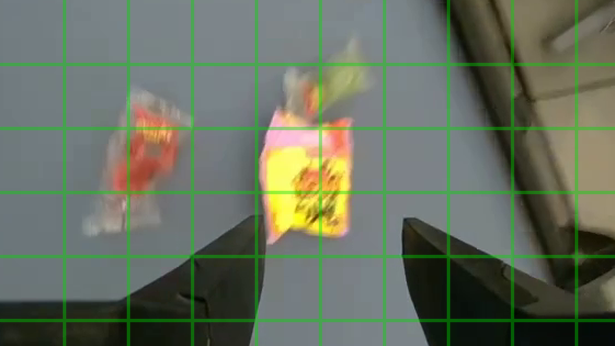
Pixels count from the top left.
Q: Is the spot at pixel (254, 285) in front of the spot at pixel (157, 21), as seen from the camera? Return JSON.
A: {"result": true}
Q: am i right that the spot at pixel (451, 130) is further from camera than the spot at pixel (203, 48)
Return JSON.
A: {"result": true}
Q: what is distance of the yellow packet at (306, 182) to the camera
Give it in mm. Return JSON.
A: {"result_mm": 219}
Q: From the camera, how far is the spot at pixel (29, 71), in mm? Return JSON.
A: {"result_mm": 178}
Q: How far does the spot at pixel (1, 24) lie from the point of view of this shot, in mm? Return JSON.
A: {"result_mm": 172}
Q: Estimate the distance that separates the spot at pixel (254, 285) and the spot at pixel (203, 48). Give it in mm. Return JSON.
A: {"result_mm": 165}
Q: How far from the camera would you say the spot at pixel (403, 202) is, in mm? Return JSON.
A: {"result_mm": 273}
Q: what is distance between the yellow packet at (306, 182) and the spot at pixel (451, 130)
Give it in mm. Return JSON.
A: {"result_mm": 141}
